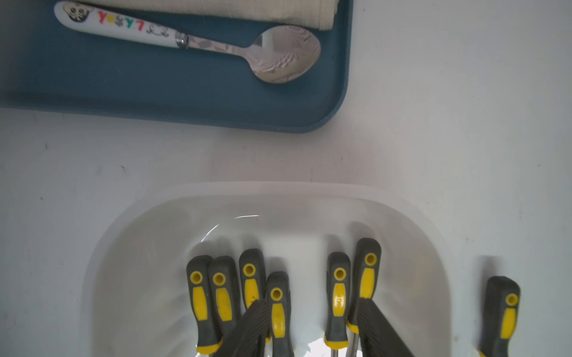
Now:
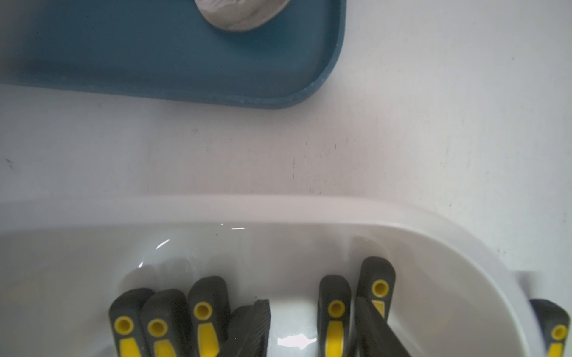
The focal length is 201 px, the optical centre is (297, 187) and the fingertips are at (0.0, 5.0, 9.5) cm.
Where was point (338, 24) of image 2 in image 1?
[343, 79]
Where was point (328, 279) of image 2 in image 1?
[333, 253]
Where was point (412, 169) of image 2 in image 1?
[397, 175]
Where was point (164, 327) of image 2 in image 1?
[223, 279]
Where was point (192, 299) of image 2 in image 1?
[241, 262]
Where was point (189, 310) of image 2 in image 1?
[238, 270]
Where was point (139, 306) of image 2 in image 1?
[207, 264]
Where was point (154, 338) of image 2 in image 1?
[216, 286]
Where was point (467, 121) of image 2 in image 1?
[437, 142]
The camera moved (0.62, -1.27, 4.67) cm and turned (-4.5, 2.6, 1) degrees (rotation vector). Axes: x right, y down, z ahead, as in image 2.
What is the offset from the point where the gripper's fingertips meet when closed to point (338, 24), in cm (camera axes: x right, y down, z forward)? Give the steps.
In image 1: (343, 79)
Lens distortion: small
With the camera's turn undone = (343, 79) rotated by (4.5, -2.6, -1) degrees = (333, 58)
Disparity in y = 58 - 24 = 34 px
Pixels from centre = 58 - 187 = -129 px
Depth = (focal length * move down - pixels from centre * move ahead) / disparity = (201 * (-1.27) - (-129) * 4.67) / 34 = (-255.27 - (-602.43)) / 34 = 347.16 / 34 = 10.2 cm
Right of the camera ~ 2.1 cm
Down from the camera ~ -7.8 cm
From the fingertips = (right, down, depth) - fingertips = (2.1, -7.8, 10.2) - (0.0, 5.0, 9.5) = (2.1, -12.8, 0.7) cm
Would the fingertips close on that exact spot? no
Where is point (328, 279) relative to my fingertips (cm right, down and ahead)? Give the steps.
In image 1: (333, 253)
Lens distortion: small
With the camera's turn undone = (333, 253) rotated by (4.5, -2.6, -1) degrees = (324, 235)
Disparity in y = 235 - 279 = -44 px
Pixels from centre = 235 - 187 = 48 px
Depth = (focal length * move down - pixels from centre * move ahead) / disparity = (201 * (-1.27) - 48 * 4.67) / (-44) = (-255.27 - 224.16) / (-44) = -479.43 / (-44) = 10.9 cm
Right of the camera ~ 1.6 cm
Down from the camera ~ 4.7 cm
From the fingertips = (right, down, depth) - fingertips = (1.6, 4.7, 10.9) - (0.0, 5.0, 9.5) = (1.6, -0.3, 1.4) cm
Would the fingertips close on that exact spot? maybe
